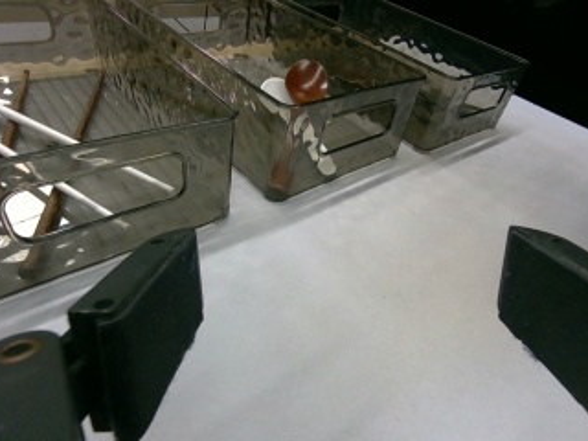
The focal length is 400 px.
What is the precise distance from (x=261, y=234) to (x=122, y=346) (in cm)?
20.2

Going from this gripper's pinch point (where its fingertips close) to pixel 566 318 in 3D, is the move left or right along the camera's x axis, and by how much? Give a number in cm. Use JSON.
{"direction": "right", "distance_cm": 3.6}

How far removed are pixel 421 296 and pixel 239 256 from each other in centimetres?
11.6

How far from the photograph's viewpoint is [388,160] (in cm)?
36.1

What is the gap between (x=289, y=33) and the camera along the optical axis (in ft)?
1.527

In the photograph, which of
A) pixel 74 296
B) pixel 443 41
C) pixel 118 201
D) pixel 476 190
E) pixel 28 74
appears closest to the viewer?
pixel 74 296

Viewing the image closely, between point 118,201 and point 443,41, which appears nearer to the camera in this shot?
point 118,201

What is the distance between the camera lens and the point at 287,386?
189mm

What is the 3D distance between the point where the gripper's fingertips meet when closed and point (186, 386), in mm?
119

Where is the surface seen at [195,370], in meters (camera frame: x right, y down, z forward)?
(-0.046, 0.070, 0.189)

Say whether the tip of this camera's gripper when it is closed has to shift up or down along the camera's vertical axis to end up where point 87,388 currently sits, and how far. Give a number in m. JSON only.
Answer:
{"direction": "down", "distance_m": 0.020}

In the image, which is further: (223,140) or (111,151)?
(223,140)

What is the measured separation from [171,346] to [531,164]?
1.404 feet

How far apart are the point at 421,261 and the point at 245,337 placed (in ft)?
0.430

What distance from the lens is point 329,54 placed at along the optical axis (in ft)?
1.365

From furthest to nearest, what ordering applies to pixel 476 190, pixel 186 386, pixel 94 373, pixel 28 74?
pixel 28 74 → pixel 476 190 → pixel 186 386 → pixel 94 373

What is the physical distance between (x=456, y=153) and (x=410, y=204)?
11.9cm

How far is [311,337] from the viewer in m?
0.211

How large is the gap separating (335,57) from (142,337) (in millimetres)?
396

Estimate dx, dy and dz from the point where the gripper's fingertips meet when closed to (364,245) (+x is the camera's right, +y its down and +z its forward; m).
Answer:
(0.031, 0.011, 0.160)

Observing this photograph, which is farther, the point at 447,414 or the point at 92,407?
the point at 447,414

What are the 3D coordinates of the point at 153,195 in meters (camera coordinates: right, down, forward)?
(-0.095, -0.017, 0.277)

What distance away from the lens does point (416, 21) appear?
19.65 inches

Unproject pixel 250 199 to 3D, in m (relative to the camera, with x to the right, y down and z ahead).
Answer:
(-0.031, -0.015, 0.292)

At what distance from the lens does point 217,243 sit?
25.4 cm

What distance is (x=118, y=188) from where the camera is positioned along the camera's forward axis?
27.8 centimetres

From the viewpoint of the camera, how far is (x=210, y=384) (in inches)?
7.28
